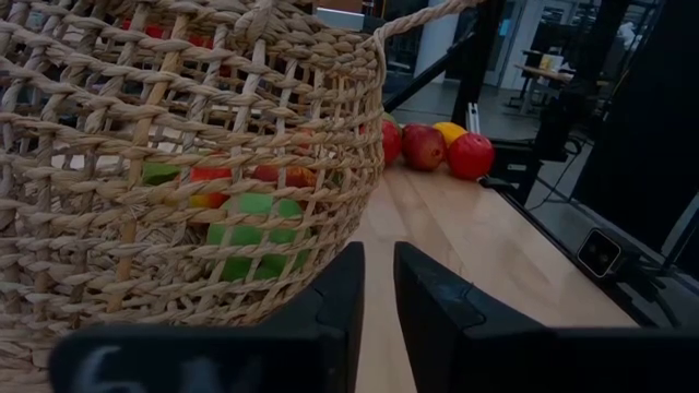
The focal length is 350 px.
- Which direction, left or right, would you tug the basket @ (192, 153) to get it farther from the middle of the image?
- Left
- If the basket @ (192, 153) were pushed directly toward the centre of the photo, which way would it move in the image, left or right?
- Right
